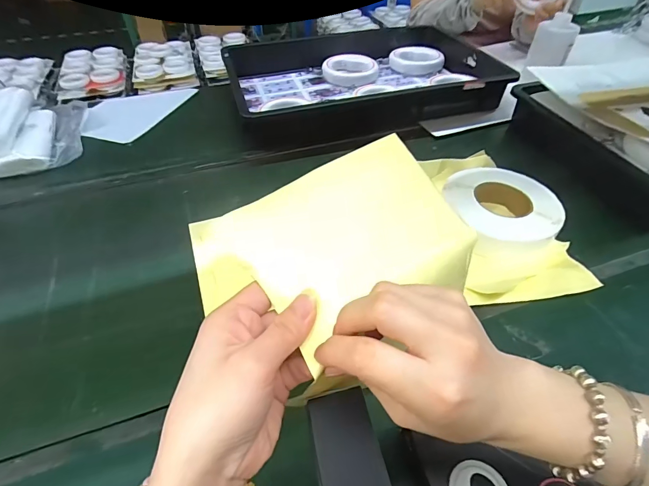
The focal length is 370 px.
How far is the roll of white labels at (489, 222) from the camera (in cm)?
55.1
